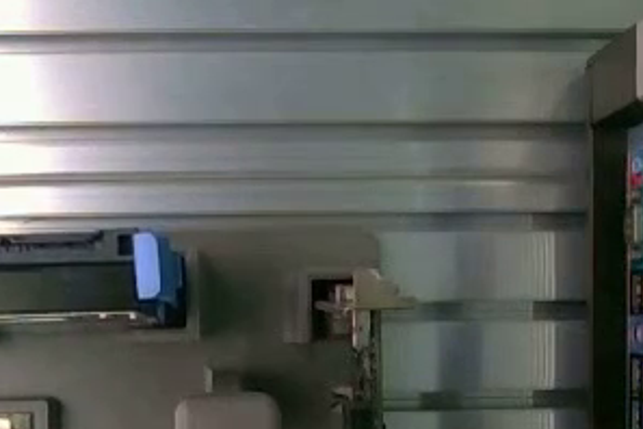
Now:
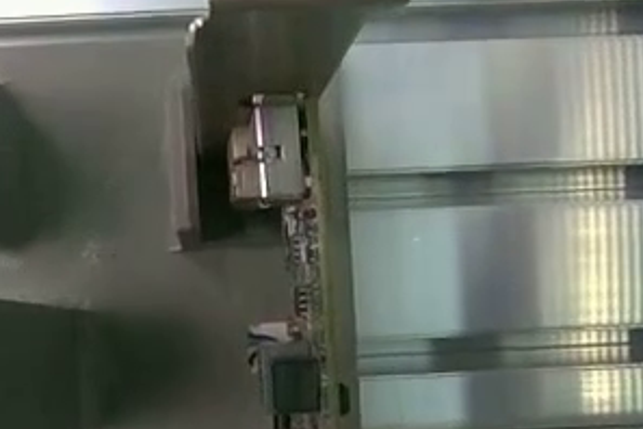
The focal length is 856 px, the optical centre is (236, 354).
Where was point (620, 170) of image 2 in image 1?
[529, 303]
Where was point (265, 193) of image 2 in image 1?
[355, 345]
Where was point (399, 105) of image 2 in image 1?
[409, 265]
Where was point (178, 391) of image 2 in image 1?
[286, 416]
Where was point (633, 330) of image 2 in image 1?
[532, 390]
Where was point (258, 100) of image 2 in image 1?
[355, 309]
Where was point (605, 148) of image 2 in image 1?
[521, 291]
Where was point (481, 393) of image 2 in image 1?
[448, 422]
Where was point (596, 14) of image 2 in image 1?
[519, 219]
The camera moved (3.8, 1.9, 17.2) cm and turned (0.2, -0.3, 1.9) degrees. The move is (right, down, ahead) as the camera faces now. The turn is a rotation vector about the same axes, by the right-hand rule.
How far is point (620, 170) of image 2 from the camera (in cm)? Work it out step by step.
Same point in image 1: (529, 303)
Lens distortion: small
Without the rotation = (529, 303) rotated by (-0.2, 0.3, -1.9) degrees = (532, 296)
Parallax in y = 296 - 170 = 126 px
Pixels from centre = 296 - 354 = -58 px
Depth = (focal length * move down - pixels from centre * move ahead) / parallax = (856 * 1.9 - (-58) * 17.2) / 126 = (1626.4 - (-997.6)) / 126 = 2624 / 126 = 20.8 cm
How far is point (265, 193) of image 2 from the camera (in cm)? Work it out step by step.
Same point in image 1: (355, 345)
Lens distortion: small
Without the rotation = (355, 345) rotated by (-0.2, 0.3, -1.9) degrees = (359, 344)
Parallax in y = 344 - 193 = 151 px
Pixels from centre = 344 - 354 = -10 px
Depth = (focal length * move down - pixels from centre * move ahead) / parallax = (856 * 1.9 - (-10) * 17.2) / 151 = (1626.4 - (-172)) / 151 = 1798.4 / 151 = 11.9 cm
